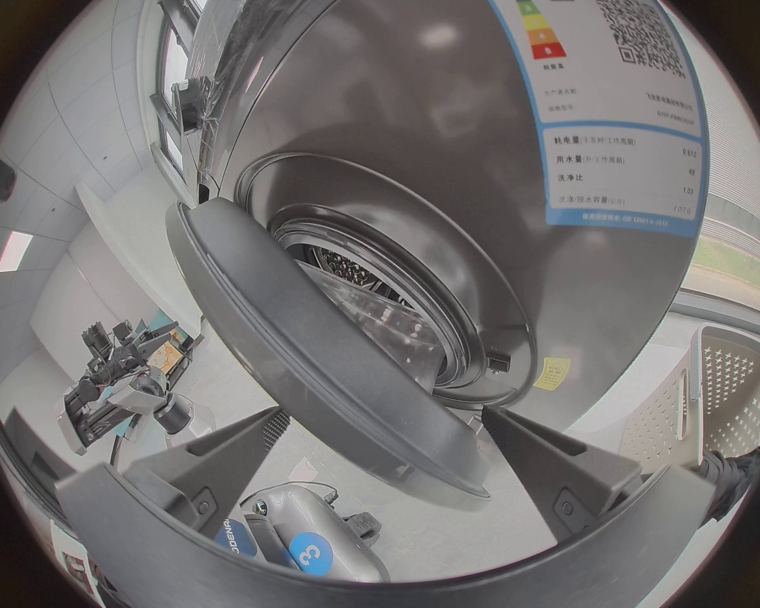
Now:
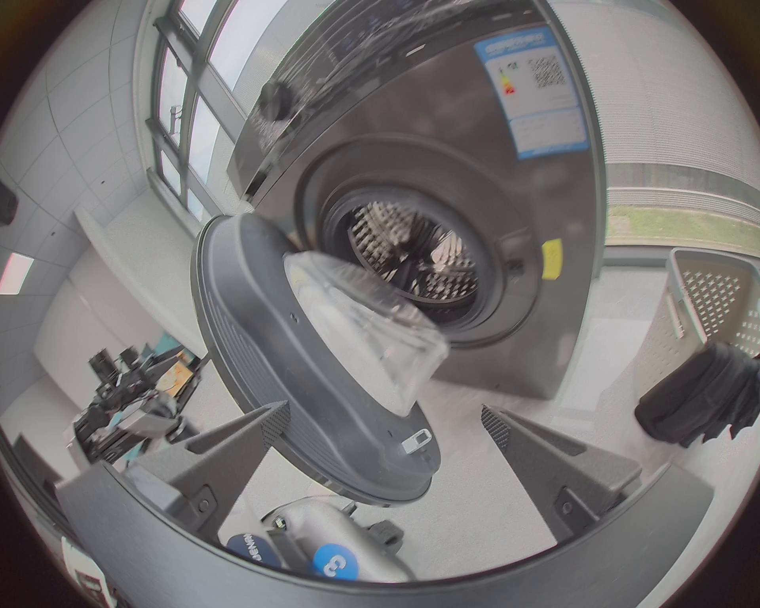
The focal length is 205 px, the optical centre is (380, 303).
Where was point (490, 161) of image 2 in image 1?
[480, 226]
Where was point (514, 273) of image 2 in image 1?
[496, 366]
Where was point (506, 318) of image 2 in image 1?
[481, 394]
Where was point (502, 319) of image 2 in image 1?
[476, 394]
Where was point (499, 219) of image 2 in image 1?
[483, 311]
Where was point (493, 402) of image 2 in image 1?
[466, 441]
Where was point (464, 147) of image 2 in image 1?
[428, 190]
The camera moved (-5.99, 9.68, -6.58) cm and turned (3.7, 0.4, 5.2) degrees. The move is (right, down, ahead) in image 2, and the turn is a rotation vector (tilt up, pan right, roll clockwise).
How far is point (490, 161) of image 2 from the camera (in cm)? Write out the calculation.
In image 1: (480, 226)
Lens distortion: too large to triangulate
Depth by eye ≈ 15.0 cm
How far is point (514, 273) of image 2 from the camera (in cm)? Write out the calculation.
In image 1: (496, 366)
Lens distortion: too large to triangulate
Depth by eye ≈ 23.0 cm
